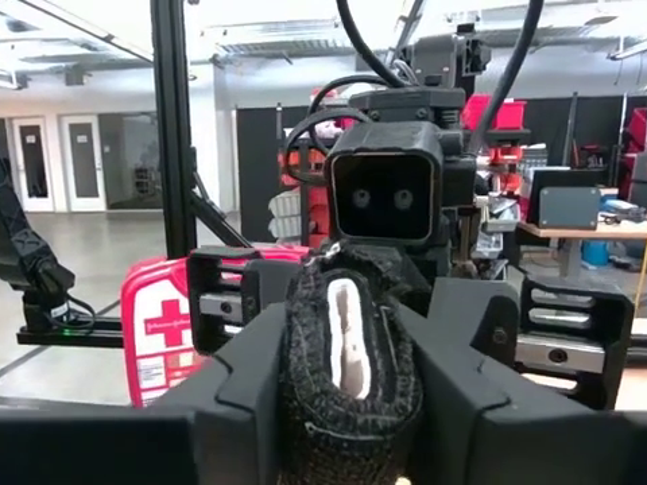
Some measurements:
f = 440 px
| point <297, 406> camera range | 0.07 meters |
| point <384, 429> depth (from camera) | 0.07 meters |
| point <276, 70> distance from viewpoint | 4.87 meters |
| depth at point <2, 383> | 2.19 meters |
